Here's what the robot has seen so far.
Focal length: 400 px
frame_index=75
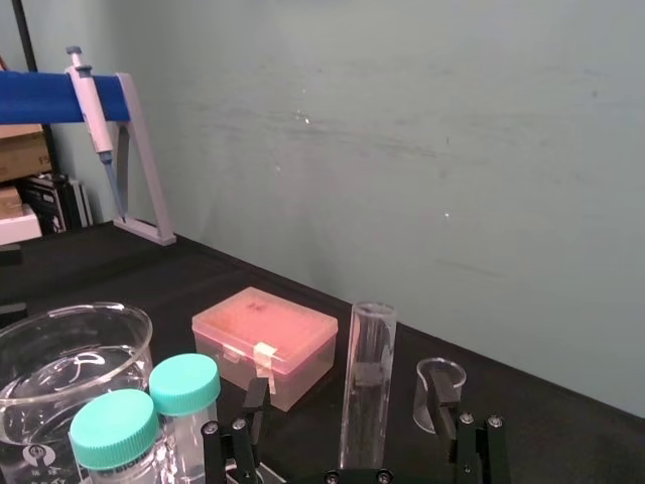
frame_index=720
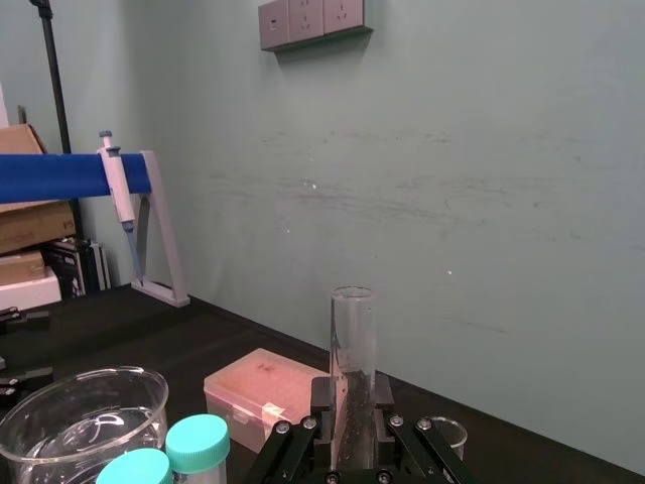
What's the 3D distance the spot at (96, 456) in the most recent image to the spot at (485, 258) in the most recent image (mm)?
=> 620 millimetres
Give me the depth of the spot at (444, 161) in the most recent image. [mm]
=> 691 millimetres
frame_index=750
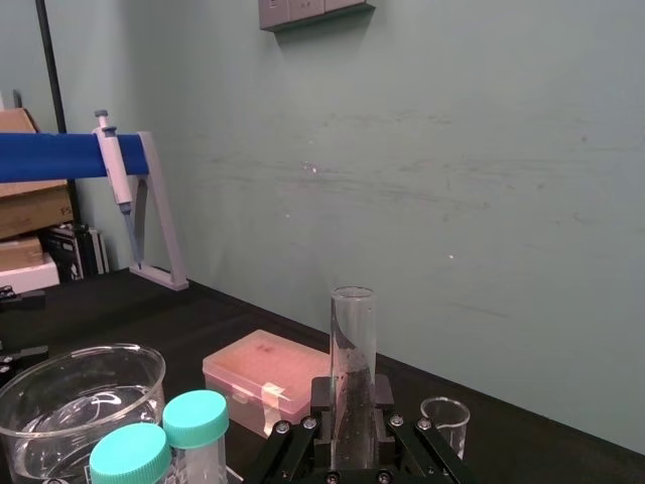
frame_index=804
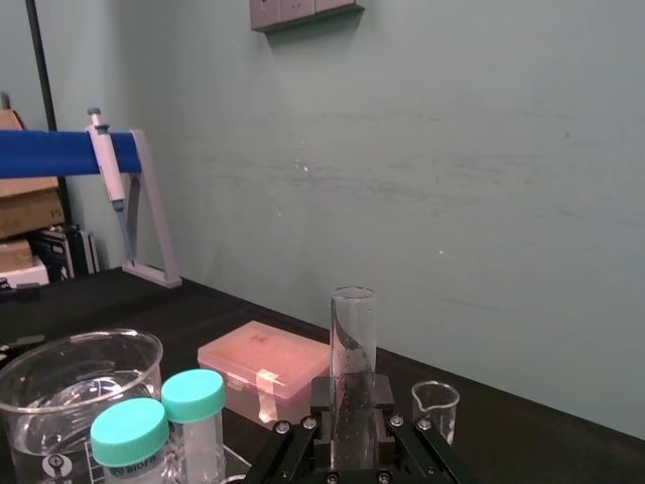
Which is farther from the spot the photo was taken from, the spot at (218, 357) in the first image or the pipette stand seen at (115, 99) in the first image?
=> the pipette stand seen at (115, 99) in the first image
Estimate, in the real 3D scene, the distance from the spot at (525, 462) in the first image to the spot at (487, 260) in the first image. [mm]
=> 422 millimetres
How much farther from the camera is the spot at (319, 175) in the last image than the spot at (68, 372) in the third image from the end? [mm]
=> 354 millimetres
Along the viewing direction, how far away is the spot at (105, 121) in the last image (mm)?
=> 1375 millimetres
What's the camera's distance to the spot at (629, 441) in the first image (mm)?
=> 325 millimetres
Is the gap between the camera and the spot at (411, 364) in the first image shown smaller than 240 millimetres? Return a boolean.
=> false
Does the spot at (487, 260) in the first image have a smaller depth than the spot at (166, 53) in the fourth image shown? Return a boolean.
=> true
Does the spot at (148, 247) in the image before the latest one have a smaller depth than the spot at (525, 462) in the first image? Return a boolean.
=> false
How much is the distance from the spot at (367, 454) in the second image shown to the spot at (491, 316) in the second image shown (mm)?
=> 610 millimetres
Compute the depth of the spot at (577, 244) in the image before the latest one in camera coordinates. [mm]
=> 590 millimetres
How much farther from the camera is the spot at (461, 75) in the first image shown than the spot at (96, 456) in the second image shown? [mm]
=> 402 millimetres
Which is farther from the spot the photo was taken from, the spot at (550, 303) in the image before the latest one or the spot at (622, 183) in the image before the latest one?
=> the spot at (550, 303) in the image before the latest one
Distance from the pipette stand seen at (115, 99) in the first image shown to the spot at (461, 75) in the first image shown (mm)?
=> 544 millimetres
